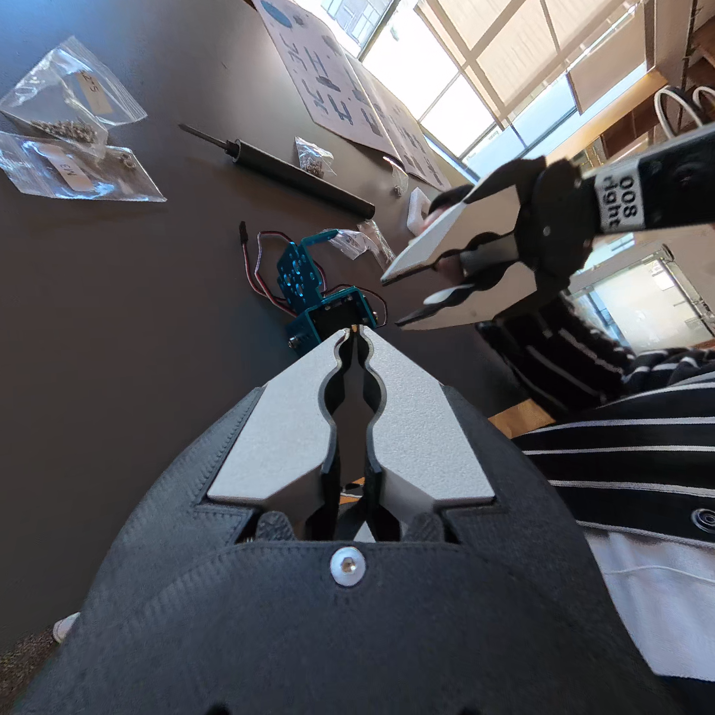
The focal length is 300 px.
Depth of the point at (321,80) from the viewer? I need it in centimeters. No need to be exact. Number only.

43

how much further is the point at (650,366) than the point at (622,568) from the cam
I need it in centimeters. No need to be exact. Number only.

15

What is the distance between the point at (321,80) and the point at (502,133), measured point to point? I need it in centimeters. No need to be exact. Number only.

588

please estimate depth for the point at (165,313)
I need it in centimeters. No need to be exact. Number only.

15

